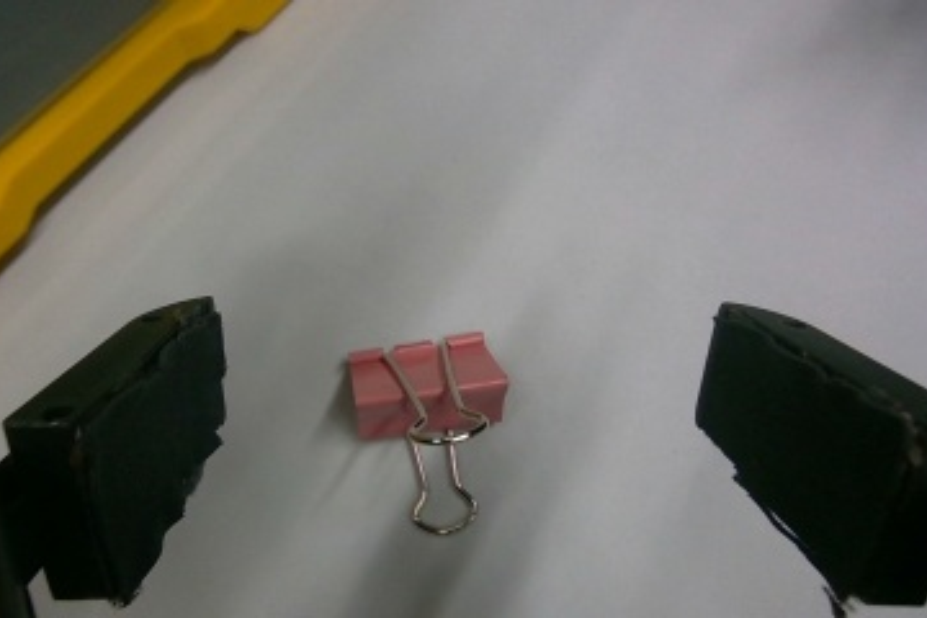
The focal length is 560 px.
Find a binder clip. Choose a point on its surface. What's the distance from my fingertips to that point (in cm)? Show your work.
Where the fingertips would meet: at (456, 346), depth ≈ 11.4 cm
Binder clip: at (431, 390), depth ≈ 15.1 cm
Forward = object depth - fingertip depth = 15.1 - 11.4 = 3.7 cm
Right of the fingertips ≈ -0.4 cm
Down from the fingertips ≈ 1.4 cm
Total distance = √(forward² + right² + down²) = √(3.7² + (-0.4)² + 1.4²) = 4.0 cm
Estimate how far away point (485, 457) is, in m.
0.162
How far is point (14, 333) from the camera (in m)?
0.173
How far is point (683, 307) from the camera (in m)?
0.183
